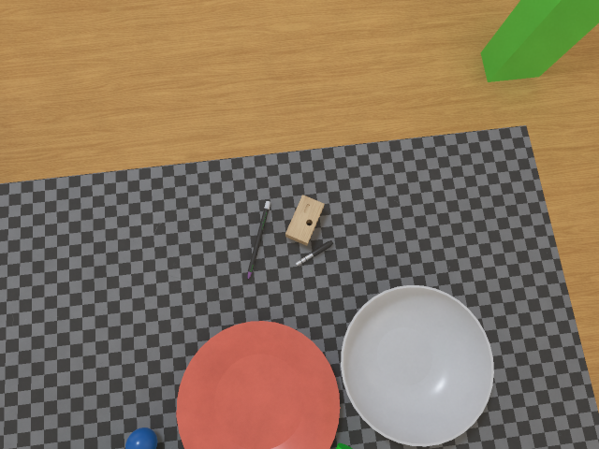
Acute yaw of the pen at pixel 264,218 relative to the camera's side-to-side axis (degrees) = 77
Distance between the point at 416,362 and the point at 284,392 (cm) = 19.4
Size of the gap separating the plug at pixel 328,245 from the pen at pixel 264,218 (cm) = 5.9
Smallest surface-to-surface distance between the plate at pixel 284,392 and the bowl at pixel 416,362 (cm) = 2.0
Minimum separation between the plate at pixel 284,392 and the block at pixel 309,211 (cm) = 12.0
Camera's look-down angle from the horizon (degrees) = 79
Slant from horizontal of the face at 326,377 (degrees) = 24
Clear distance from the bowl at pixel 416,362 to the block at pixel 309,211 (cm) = 11.8
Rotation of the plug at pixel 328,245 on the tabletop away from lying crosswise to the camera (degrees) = 32
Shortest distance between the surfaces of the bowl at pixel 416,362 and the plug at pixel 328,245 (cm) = 10.2
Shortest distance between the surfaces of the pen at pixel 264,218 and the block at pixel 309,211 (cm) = 3.5
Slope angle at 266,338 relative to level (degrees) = 24
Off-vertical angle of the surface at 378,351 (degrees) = 86
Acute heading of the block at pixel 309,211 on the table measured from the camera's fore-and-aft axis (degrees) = 19
